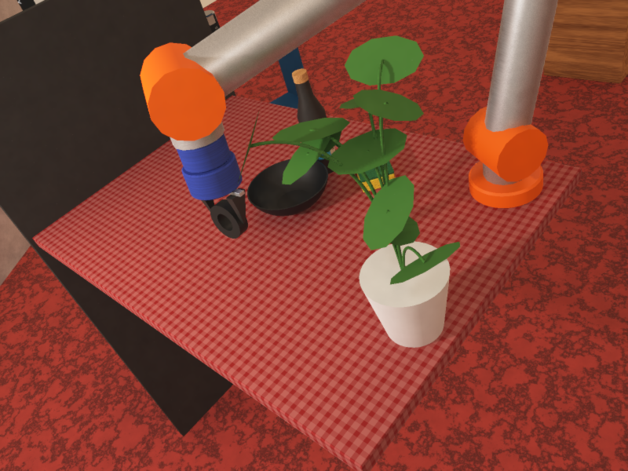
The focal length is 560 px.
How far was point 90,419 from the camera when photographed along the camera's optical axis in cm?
209.1

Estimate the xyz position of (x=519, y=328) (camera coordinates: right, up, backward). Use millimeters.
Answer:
(709, -321, -1916)

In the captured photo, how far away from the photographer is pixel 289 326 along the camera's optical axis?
36.35 inches

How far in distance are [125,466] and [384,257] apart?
1.519 meters

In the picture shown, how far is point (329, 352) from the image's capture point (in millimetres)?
862

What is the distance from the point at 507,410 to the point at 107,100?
4.756 feet

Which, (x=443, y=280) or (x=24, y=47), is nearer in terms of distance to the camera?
(x=443, y=280)

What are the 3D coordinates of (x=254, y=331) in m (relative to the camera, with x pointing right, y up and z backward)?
(-0.100, -0.162, -0.933)

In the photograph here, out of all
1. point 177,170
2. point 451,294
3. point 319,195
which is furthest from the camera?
point 177,170

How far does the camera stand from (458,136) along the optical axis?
2.854 metres

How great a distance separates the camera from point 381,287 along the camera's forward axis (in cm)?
77.8

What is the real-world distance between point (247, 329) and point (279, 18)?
0.499 metres

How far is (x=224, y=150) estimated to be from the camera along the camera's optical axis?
79.6 cm

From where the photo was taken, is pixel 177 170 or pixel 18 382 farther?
pixel 18 382

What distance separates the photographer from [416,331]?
0.793 m

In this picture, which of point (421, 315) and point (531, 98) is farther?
point (531, 98)

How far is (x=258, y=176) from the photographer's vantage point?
3.927 ft

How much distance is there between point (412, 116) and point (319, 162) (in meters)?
0.622

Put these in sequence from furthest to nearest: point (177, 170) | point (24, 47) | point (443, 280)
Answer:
point (177, 170) → point (24, 47) → point (443, 280)

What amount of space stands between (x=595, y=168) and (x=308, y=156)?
212.8cm

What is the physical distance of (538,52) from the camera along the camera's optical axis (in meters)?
0.850

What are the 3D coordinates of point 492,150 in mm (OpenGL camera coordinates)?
(301, 144, -936)

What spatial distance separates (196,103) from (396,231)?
30.5 cm
